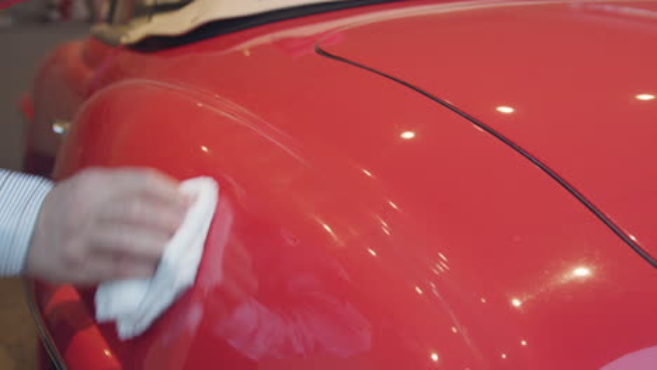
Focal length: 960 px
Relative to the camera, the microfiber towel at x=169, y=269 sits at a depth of 34in.
